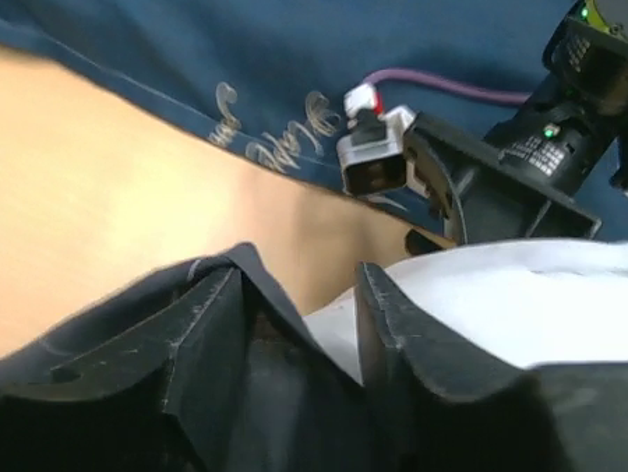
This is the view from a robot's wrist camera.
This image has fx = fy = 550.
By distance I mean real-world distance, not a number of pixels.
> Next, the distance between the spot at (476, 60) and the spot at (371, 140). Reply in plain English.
Somewhere around 16.8 centimeters.
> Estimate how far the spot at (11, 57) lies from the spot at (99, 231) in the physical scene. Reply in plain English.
The distance is about 15.2 centimeters.
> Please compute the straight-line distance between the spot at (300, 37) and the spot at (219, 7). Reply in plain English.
I'd say 6.2 centimeters.
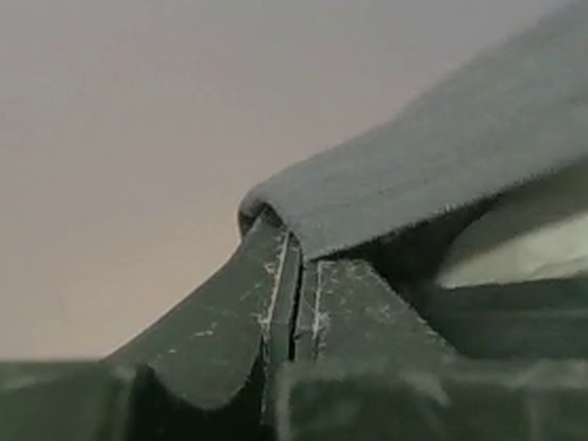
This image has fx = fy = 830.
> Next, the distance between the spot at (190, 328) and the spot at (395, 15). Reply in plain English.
Somewhere around 60.1 centimeters.
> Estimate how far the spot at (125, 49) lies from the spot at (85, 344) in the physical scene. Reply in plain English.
The distance is about 31.8 centimeters.
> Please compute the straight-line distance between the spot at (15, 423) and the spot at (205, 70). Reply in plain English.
I'd say 62.1 centimeters.
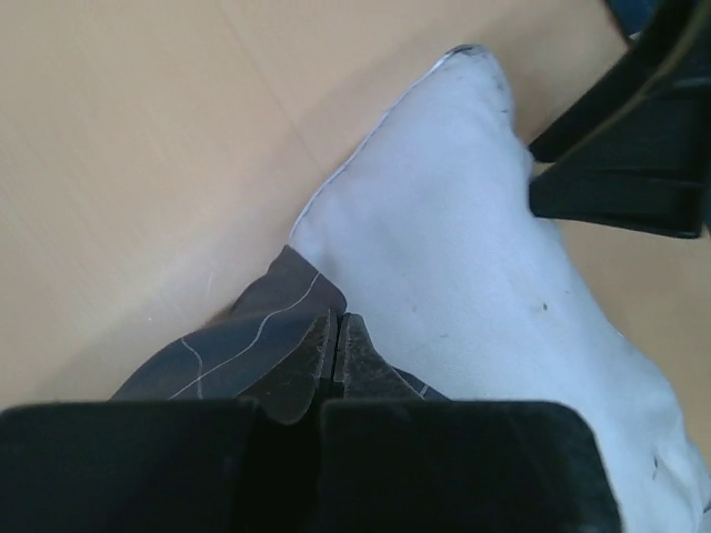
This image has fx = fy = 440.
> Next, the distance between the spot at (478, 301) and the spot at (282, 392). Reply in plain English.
Somewhere around 17.1 centimeters.
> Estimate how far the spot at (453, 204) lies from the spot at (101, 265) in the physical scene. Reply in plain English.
The distance is about 24.0 centimeters.
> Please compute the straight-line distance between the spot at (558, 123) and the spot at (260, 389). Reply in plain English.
I'd say 25.6 centimeters.
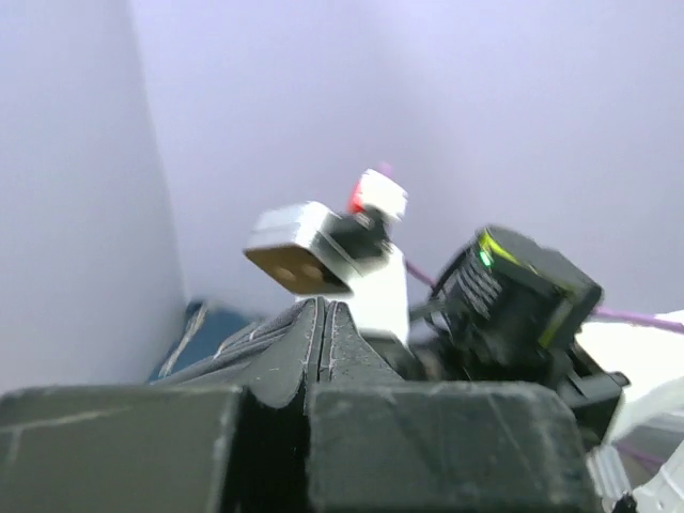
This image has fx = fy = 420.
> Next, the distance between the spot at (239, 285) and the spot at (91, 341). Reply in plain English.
Somewhere around 26.5 centimeters.
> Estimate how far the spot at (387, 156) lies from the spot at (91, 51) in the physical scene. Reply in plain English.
The distance is about 41.4 centimeters.
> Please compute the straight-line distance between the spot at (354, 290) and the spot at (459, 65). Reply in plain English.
I'd say 47.1 centimeters.
